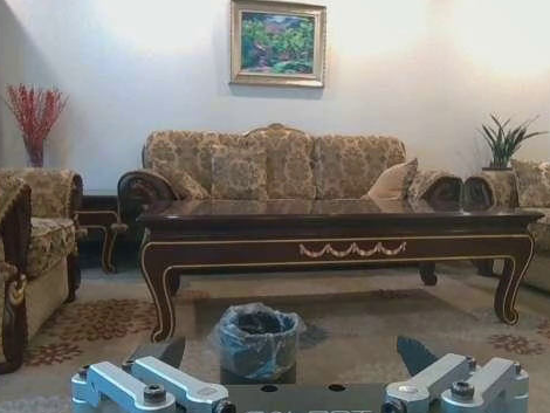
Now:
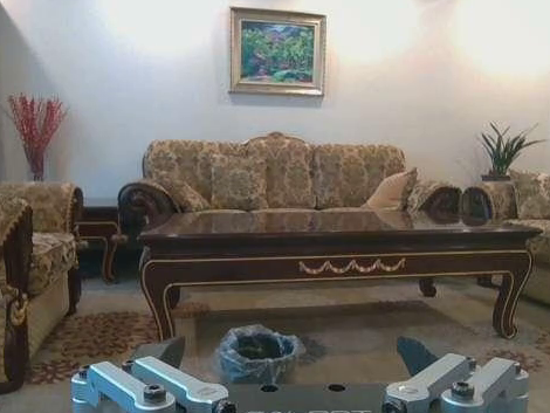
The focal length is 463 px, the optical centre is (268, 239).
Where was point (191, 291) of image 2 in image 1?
[191, 280]
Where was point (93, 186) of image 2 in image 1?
[92, 178]
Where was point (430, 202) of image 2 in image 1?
[430, 192]
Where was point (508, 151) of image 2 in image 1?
[509, 143]
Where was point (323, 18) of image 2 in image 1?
[323, 9]
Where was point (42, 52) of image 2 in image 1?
[42, 42]
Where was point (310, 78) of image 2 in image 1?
[310, 70]
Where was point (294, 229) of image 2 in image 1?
[294, 212]
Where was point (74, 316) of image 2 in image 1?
[73, 303]
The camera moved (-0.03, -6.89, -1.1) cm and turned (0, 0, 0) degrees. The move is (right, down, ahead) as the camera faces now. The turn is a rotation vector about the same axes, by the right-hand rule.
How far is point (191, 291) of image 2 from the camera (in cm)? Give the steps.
Match in image 1: (191, 280)
Lens distortion: small
Corrected for the turn = (191, 280) rotated by (0, 0, 0) degrees = (191, 280)
Parallax in y = 280 - 291 = -11 px
Pixels from centre = 280 - 239 = 41 px
Depth = (focal length · move down - pixels from centre · move ahead) / parallax = (463 · (-6.89) - 41 · (-1.1)) / (-11) = (-3190.07 - (-45.1)) / (-11) = -3144.97 / (-11) = 285.9 cm
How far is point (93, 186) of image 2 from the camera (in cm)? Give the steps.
Match in image 1: (92, 178)
Lens distortion: small
Corrected for the turn = (92, 178) rotated by (0, 0, 0) degrees = (92, 178)
Parallax in y = 178 - 186 = -8 px, too small to triangulate
Estimated depth ≈ 365.4 cm
